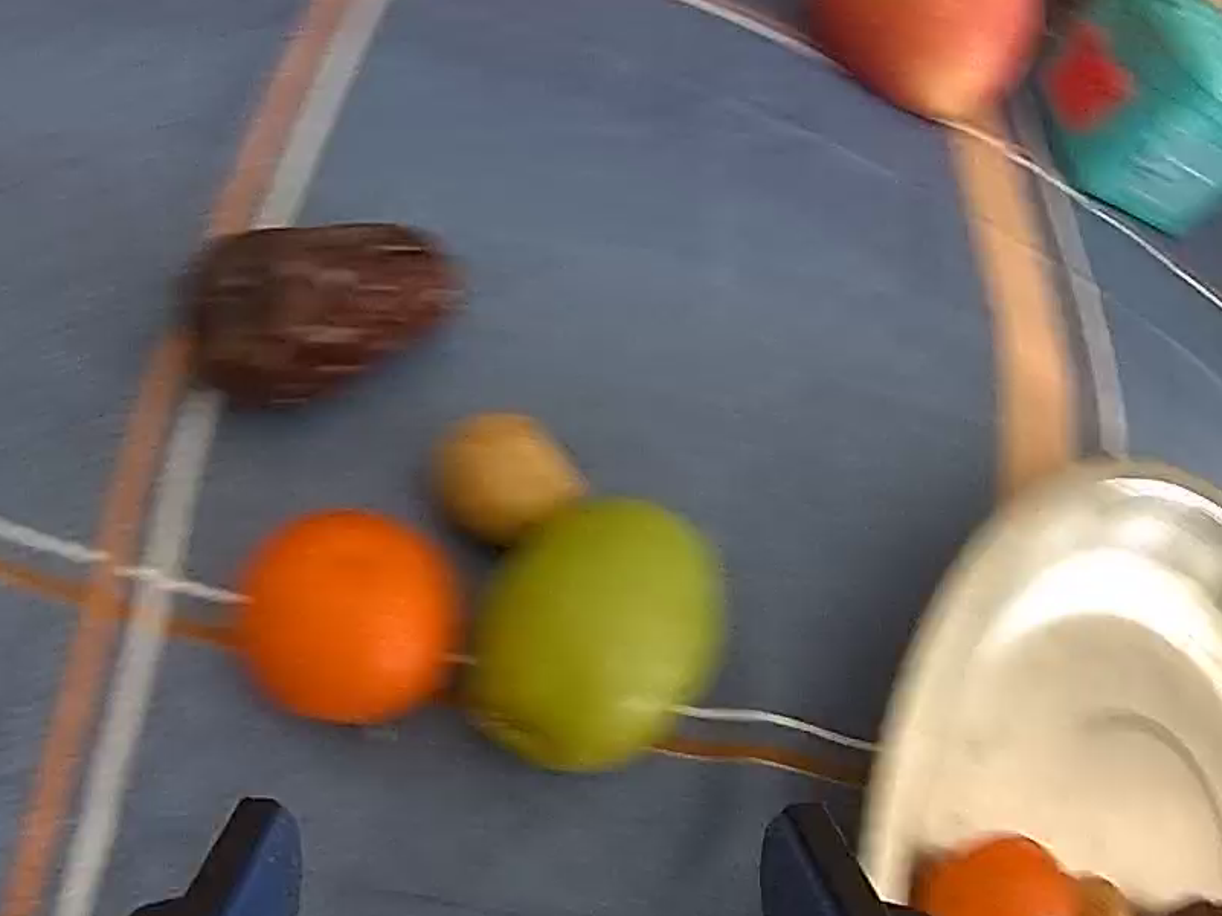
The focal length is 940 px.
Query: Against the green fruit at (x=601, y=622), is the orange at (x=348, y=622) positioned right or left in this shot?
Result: Left
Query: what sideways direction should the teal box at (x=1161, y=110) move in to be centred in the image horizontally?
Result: Left
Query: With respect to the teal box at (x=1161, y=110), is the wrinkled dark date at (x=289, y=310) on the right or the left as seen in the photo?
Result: Left
